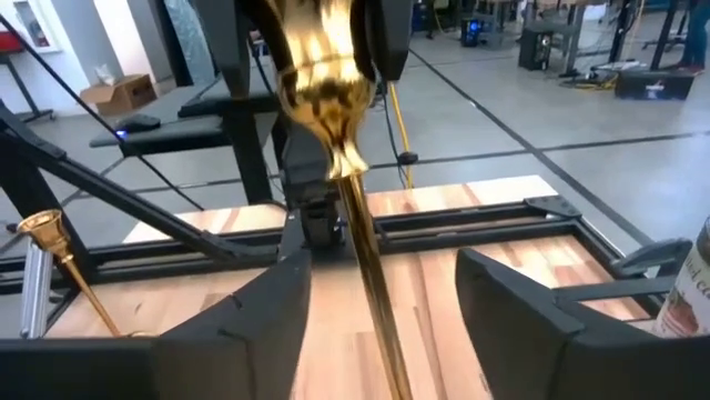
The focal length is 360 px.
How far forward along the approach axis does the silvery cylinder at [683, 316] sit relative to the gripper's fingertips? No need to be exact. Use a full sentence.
Ignoring sideways offset, the silvery cylinder at [683, 316] is ahead of the fingertips along the gripper's pointing direction by 0.04 m.
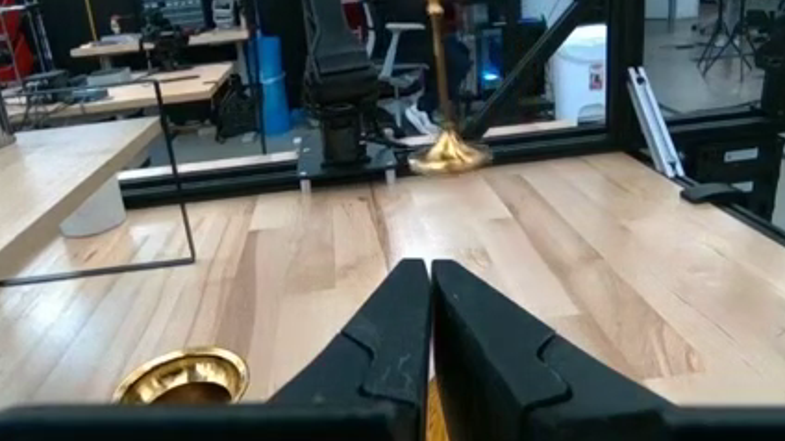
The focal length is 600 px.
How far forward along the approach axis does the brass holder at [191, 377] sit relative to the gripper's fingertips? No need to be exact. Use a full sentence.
Ignoring sideways offset, the brass holder at [191, 377] is ahead of the fingertips along the gripper's pointing direction by 0.20 m.
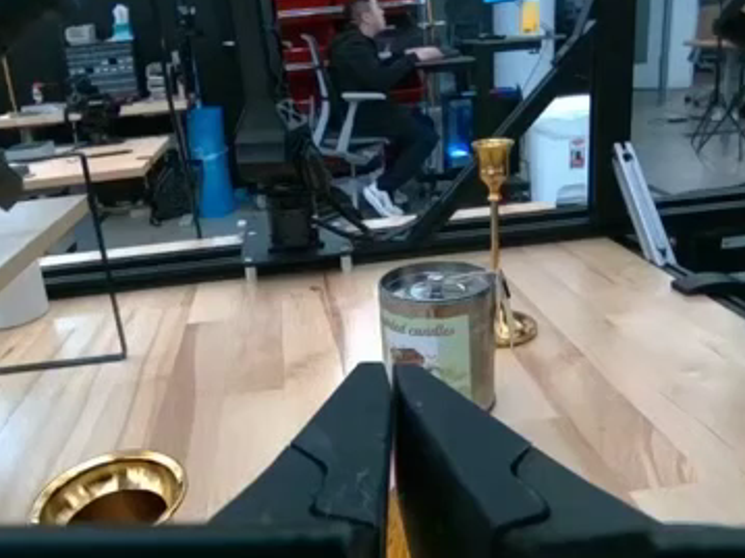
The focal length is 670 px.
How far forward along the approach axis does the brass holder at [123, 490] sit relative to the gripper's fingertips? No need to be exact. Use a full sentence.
Ignoring sideways offset, the brass holder at [123, 490] is ahead of the fingertips along the gripper's pointing direction by 0.20 m.
